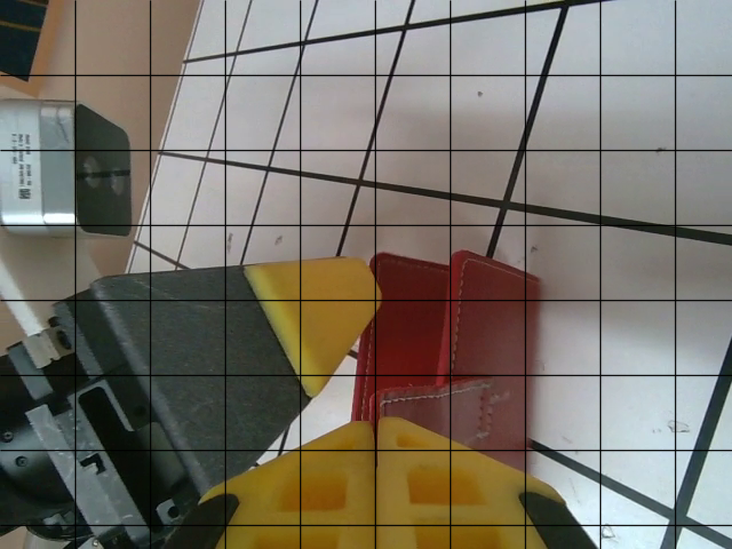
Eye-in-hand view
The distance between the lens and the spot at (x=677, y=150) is 6.9 inches.
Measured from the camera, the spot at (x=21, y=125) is 5.4 inches away.
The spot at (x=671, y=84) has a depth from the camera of 7.1 inches.
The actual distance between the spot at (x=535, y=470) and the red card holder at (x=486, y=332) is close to 3.0 inches.
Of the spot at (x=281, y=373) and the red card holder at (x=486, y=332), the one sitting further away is the red card holder at (x=486, y=332).
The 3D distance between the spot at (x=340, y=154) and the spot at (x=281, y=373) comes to 8.6 inches.
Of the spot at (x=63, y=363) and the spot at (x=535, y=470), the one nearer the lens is the spot at (x=63, y=363).
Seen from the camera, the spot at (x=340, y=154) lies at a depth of 11.8 inches.
